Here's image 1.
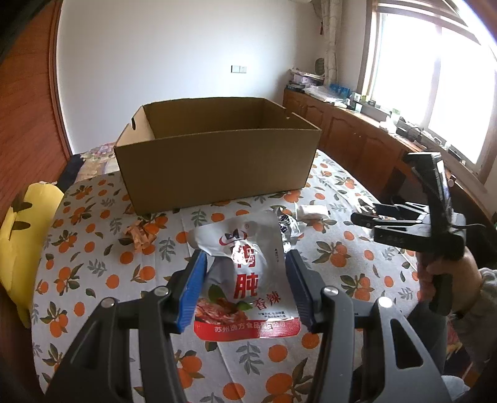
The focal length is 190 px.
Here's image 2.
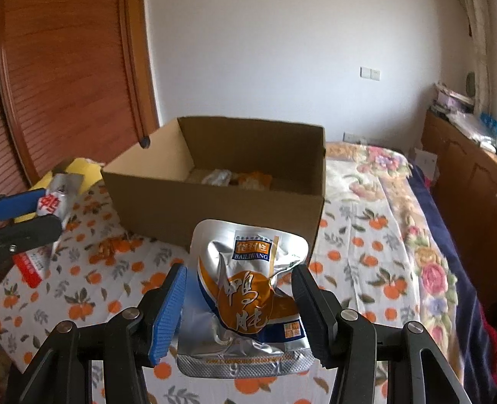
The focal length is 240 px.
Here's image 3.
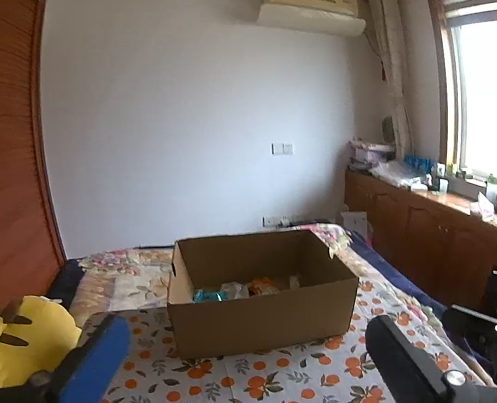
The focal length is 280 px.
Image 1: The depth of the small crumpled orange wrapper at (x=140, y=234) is 0.22 meters.
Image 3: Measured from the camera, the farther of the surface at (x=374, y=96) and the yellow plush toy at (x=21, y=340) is the surface at (x=374, y=96).
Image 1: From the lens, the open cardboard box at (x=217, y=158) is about 0.25 meters away.
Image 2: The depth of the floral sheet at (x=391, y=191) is 0.89 meters.
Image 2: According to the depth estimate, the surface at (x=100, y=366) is 0.18 meters from the camera.
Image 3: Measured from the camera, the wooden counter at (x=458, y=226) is 1.22 meters away.
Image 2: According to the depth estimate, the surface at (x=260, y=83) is 1.80 meters from the camera.
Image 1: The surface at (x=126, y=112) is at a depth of 1.47 meters.
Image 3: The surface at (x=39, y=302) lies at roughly 0.53 meters from the camera.
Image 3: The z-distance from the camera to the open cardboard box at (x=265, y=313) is 0.40 meters.
